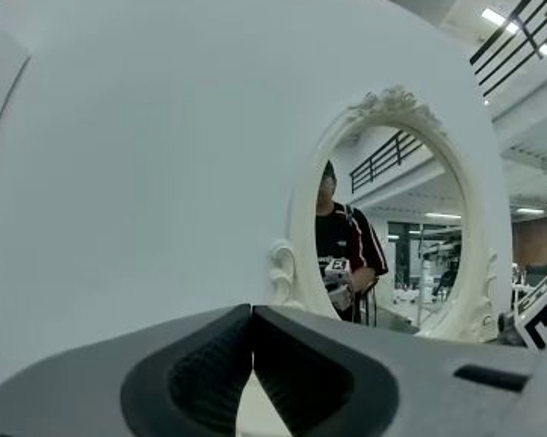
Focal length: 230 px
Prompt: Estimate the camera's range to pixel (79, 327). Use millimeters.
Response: ~465 millimeters.

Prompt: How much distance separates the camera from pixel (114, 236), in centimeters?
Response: ~49.9 centimeters.

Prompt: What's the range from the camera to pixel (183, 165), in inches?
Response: ~20.5 inches.

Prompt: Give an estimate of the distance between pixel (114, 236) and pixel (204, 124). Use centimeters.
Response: ~37.4 centimeters.

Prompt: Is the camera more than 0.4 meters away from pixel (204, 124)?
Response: Yes.

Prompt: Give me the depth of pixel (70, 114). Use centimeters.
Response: ~51.9 centimeters.

